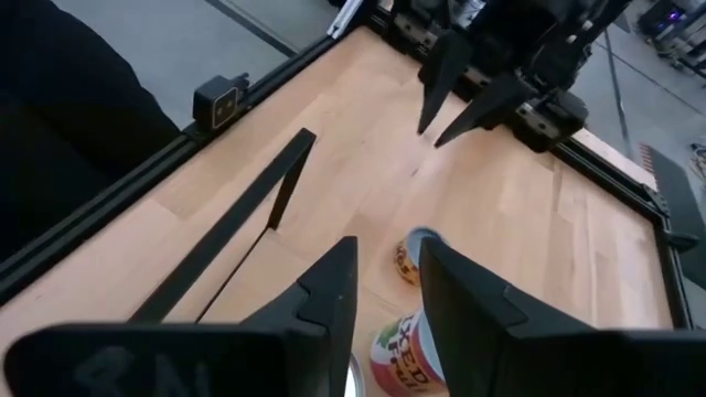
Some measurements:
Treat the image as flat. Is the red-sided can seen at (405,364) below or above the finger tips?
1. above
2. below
2
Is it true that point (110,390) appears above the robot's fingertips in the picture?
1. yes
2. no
2
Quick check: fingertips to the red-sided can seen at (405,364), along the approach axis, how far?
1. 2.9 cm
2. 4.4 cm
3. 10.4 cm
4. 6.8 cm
3
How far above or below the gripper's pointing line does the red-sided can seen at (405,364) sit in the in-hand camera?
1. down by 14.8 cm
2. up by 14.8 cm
1
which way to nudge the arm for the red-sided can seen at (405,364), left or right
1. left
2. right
2
